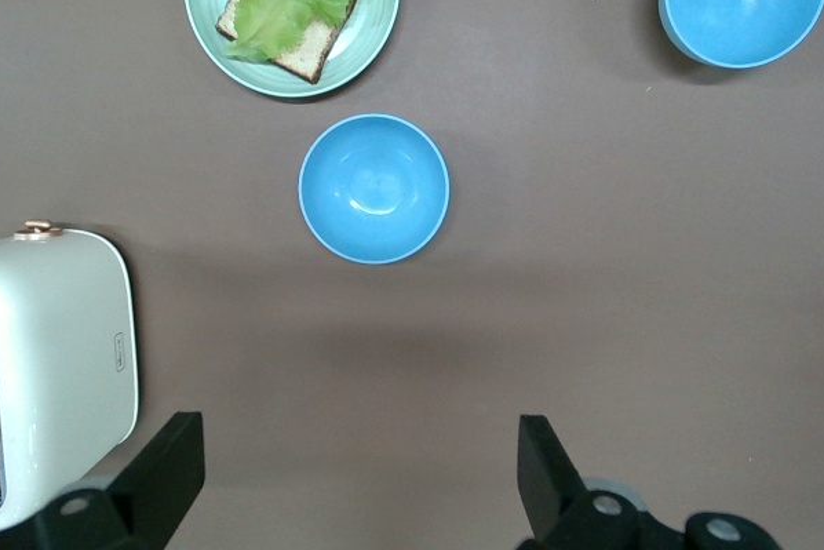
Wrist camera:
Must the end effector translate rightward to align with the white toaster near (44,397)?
No
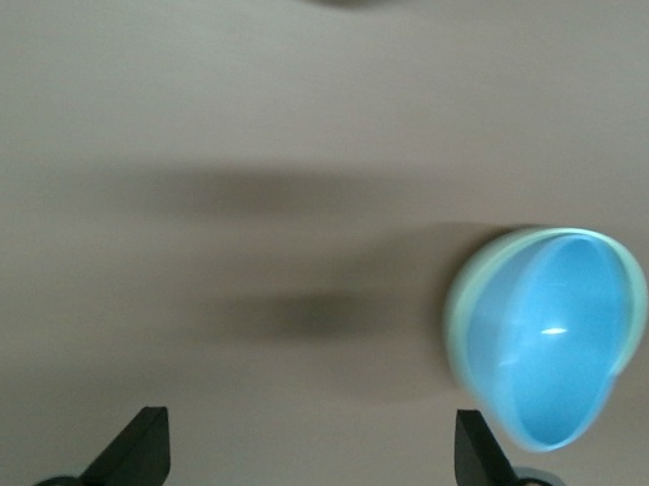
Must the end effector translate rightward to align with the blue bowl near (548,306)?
Yes
